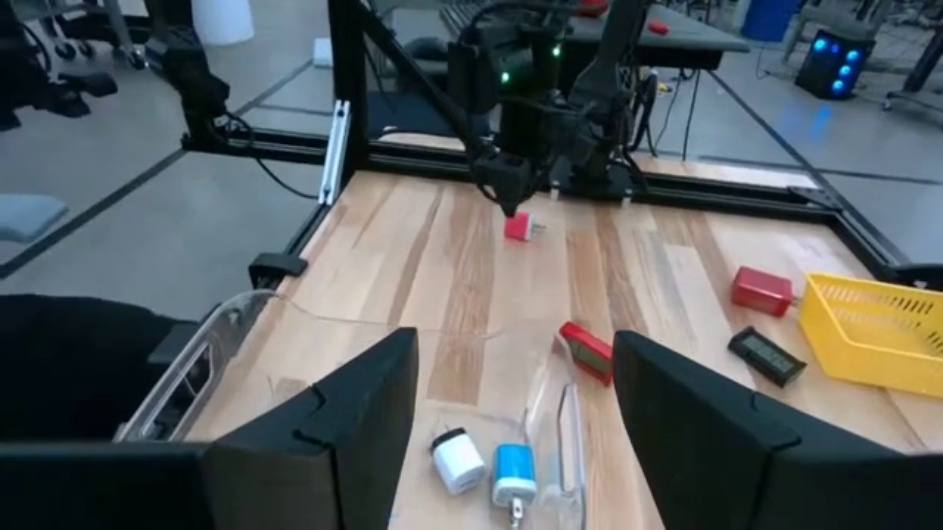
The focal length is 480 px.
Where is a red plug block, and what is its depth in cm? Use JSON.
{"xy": [761, 292], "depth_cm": 53.8}
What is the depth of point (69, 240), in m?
1.908
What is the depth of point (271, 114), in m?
2.995
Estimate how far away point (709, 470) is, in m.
0.070
